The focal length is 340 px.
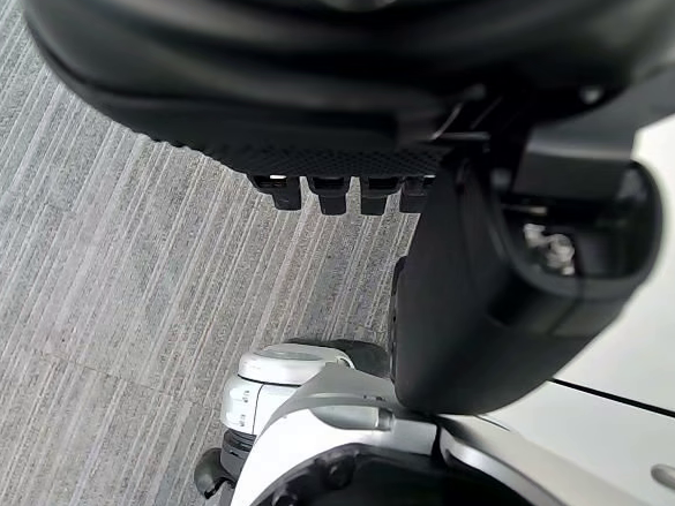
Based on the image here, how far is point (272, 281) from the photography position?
0.623 metres

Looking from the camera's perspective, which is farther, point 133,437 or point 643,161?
point 133,437

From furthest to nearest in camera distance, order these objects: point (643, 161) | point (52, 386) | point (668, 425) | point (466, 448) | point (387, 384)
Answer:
point (52, 386) → point (643, 161) → point (668, 425) → point (387, 384) → point (466, 448)

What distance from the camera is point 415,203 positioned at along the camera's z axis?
11.2cm

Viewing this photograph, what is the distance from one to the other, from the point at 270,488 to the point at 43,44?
106 millimetres

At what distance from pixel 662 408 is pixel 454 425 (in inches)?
7.09

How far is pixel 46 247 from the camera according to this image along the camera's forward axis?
600 millimetres

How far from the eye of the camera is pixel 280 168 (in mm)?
73

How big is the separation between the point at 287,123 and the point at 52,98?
80.2 cm

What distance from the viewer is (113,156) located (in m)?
0.628

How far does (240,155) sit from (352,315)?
0.580 m

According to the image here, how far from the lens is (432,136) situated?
53mm

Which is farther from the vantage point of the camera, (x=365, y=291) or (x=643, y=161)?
(x=365, y=291)

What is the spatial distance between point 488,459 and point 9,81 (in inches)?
35.27

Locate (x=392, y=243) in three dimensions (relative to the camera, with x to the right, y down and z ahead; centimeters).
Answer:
(10.6, -1.7, 65.1)

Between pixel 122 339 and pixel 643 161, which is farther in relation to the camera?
pixel 122 339

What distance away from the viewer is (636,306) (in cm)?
21.8

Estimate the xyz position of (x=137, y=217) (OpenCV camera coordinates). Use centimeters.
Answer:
(-34.6, -6.1, 61.8)

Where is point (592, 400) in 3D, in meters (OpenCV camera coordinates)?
(0.173, 0.100, 0.224)

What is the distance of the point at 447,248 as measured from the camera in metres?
0.055

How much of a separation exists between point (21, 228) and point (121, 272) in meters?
0.180

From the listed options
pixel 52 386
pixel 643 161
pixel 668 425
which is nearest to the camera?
pixel 668 425

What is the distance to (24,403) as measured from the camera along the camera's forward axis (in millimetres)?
570
